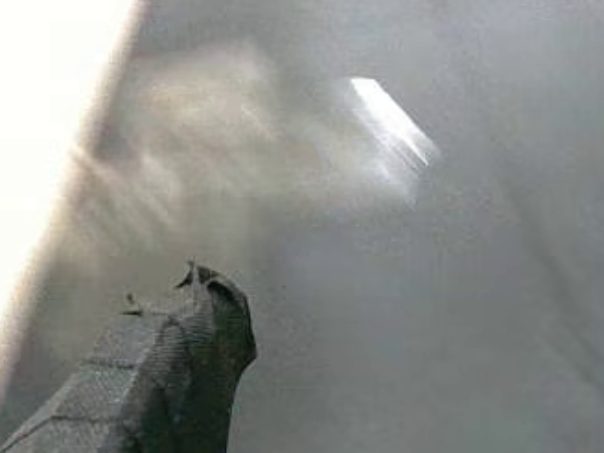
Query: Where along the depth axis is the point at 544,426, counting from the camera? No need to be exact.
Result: Its depth is about 6 inches.
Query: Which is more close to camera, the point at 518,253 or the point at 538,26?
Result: The point at 518,253 sits closer.
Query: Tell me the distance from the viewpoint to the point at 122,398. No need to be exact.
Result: It's roughly 3 inches from the lens.
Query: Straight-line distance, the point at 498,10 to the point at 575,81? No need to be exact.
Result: Just about 2 inches.
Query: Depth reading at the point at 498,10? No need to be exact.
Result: Maybe 11 inches.
